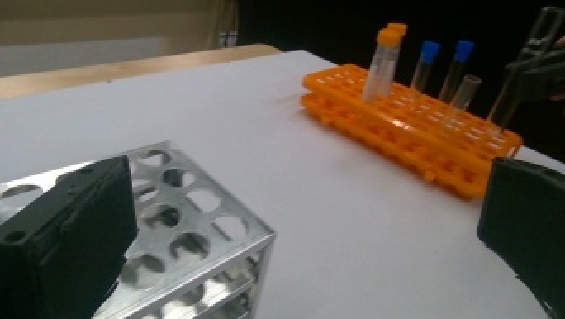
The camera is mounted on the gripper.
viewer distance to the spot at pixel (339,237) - 11.6 inches
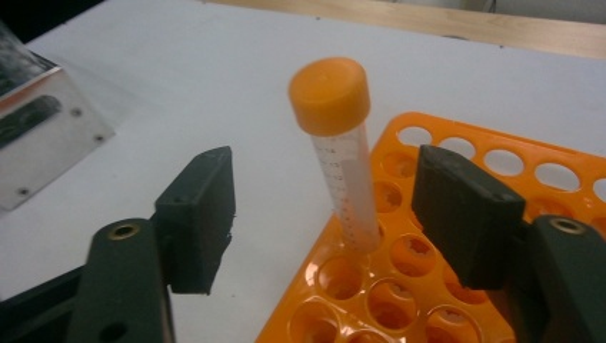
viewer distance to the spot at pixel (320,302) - 4.9 inches
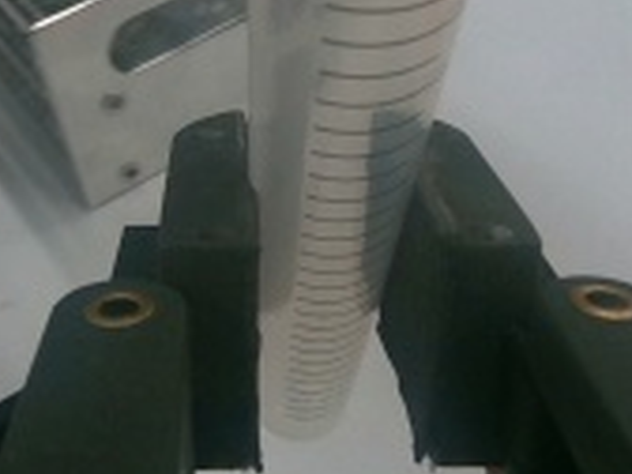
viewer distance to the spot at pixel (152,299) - 2.9 inches
